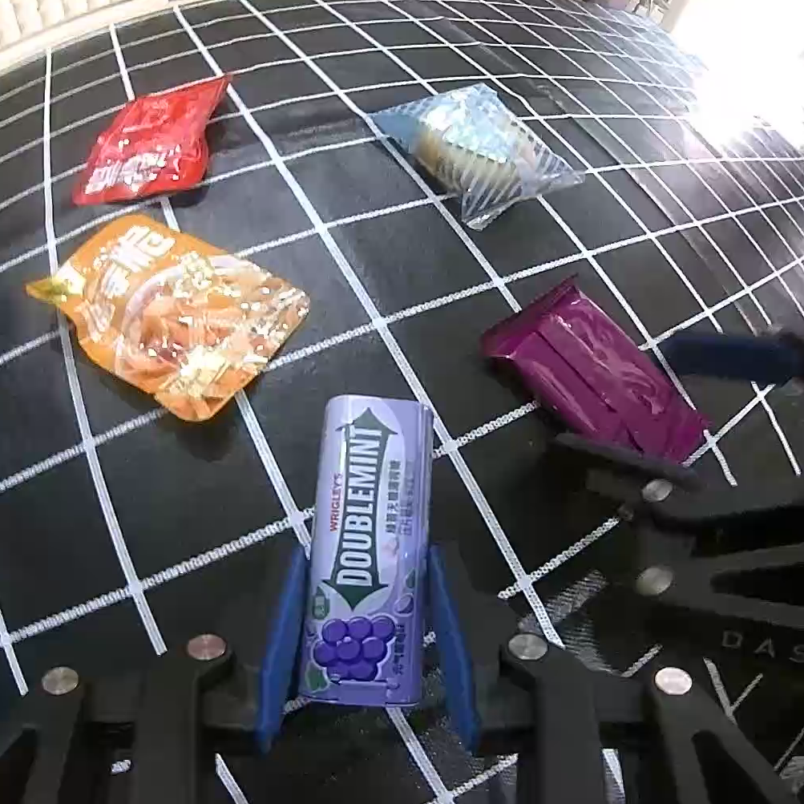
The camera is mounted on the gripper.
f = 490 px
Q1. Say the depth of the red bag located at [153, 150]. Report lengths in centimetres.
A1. 16.4 cm

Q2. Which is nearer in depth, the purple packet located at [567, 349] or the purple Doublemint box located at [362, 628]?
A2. the purple Doublemint box

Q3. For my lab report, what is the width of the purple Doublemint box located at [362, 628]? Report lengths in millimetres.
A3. 25 mm

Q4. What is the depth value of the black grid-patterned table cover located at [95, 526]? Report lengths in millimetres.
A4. 118 mm

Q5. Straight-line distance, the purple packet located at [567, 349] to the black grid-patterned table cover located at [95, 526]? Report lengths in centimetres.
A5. 14.8 cm

